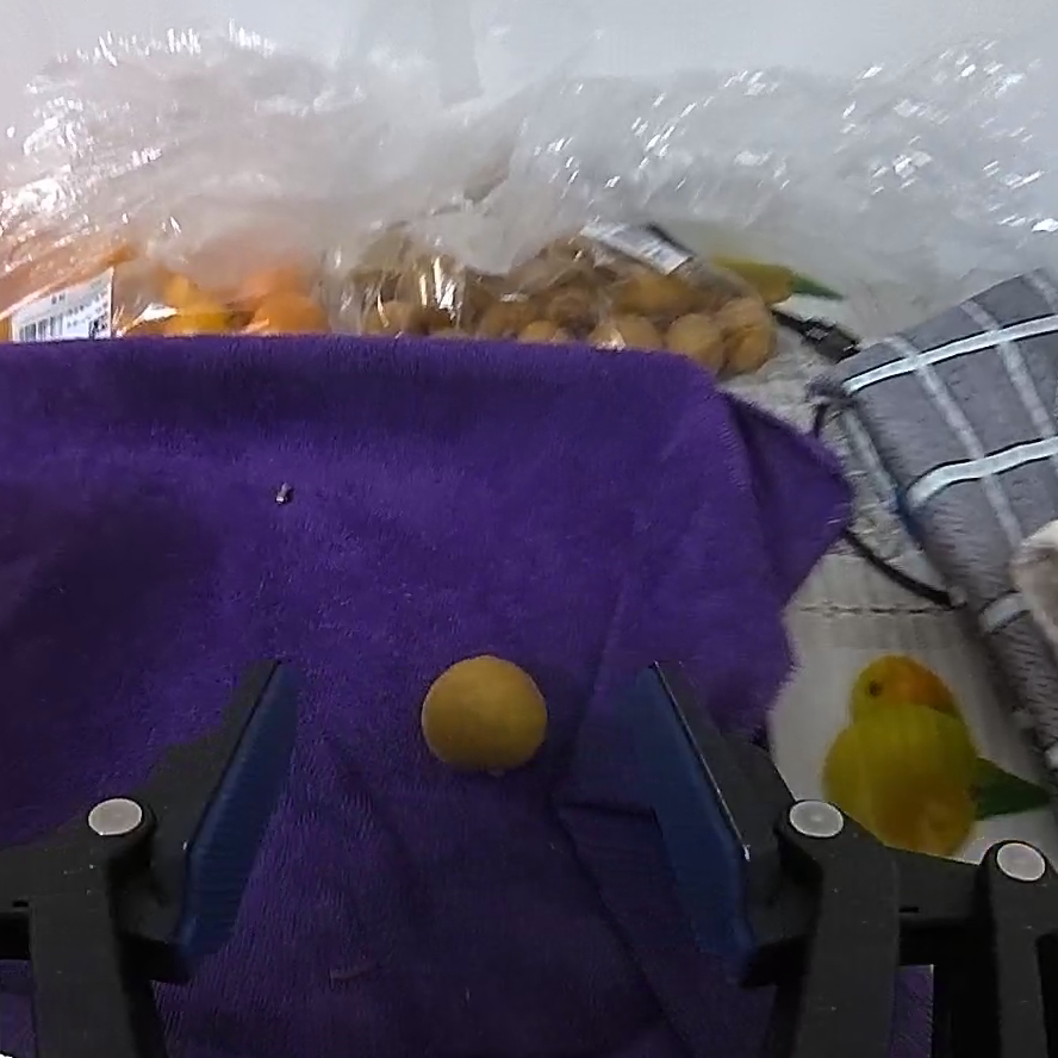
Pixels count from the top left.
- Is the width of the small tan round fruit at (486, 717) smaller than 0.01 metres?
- no
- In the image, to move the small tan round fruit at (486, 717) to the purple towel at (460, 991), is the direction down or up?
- down
